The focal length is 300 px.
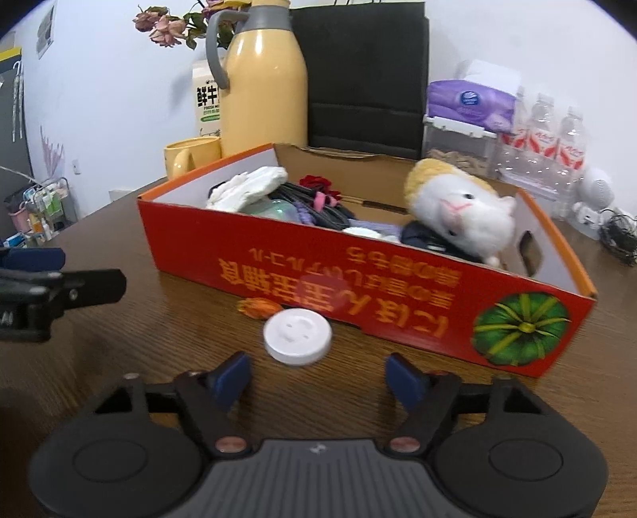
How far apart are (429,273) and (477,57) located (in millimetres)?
516

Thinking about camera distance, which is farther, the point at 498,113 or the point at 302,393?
the point at 498,113

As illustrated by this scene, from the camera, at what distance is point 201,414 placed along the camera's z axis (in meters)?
0.067

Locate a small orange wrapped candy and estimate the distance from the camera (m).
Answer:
(259, 308), 0.192 m

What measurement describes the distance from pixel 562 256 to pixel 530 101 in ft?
1.409

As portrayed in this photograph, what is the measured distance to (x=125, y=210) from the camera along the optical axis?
374mm

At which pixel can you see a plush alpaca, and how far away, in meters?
(462, 203), 0.165 meters

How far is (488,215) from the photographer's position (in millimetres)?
163

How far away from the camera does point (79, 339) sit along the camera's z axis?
0.169 meters

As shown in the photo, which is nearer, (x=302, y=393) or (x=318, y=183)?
(x=302, y=393)

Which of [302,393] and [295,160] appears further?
[295,160]

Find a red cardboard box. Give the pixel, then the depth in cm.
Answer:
(358, 274), 15.8 cm

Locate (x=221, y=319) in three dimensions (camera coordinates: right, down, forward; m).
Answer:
(-0.067, 0.022, 0.194)

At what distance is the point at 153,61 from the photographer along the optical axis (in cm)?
59.9

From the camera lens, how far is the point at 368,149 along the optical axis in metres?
0.452

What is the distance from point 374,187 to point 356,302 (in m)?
0.227

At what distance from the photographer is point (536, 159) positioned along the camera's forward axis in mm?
377

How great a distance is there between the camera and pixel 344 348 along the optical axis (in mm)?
177

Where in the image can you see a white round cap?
(297, 337)

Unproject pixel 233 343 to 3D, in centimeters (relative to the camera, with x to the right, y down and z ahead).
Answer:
(-5.4, 3.5, 17.8)

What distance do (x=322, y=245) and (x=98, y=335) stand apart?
0.178 meters
